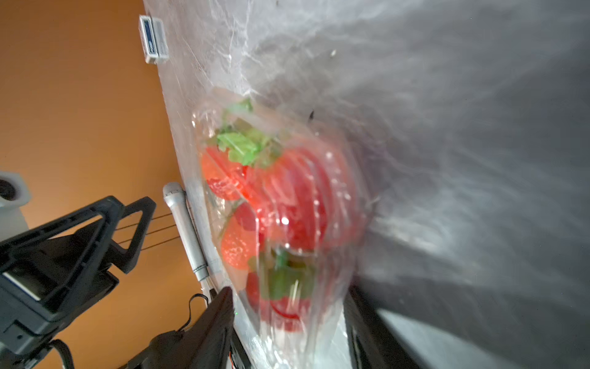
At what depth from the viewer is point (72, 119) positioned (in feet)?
1.452

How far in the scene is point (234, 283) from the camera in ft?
0.358

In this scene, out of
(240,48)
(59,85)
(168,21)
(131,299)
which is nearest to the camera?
(240,48)

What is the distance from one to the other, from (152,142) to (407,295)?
608mm

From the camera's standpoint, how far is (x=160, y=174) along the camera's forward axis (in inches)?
21.40

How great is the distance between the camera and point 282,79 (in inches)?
4.19

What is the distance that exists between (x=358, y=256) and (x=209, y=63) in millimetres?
195

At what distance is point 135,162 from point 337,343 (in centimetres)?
58.2

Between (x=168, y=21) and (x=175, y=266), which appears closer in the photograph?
(x=168, y=21)

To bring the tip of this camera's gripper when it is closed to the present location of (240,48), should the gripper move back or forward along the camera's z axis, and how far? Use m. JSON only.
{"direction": "forward", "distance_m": 0.041}

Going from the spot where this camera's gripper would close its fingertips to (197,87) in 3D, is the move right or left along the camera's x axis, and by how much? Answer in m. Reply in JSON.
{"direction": "left", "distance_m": 0.107}

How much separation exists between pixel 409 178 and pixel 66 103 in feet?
2.117

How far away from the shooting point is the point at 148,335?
23.70 inches

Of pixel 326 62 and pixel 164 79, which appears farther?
pixel 164 79

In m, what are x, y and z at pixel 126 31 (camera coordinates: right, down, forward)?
(-0.372, -0.316, 0.471)

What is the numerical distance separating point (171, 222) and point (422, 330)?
661 millimetres

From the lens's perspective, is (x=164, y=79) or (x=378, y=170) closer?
(x=378, y=170)

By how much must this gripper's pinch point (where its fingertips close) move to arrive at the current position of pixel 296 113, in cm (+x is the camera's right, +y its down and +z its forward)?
(0.3, -8.2, 0.8)

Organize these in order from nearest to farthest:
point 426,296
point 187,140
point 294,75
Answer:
1. point 426,296
2. point 294,75
3. point 187,140

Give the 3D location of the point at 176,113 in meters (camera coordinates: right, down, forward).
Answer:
(-0.213, -0.117, 0.392)

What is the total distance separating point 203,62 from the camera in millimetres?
202

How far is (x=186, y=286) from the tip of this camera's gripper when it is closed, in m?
0.684

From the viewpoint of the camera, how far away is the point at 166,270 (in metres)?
0.608

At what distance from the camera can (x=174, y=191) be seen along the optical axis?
50.7cm

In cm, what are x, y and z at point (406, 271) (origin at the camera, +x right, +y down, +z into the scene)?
(4.1, 2.9, 7.1)

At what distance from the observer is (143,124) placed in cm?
51.0
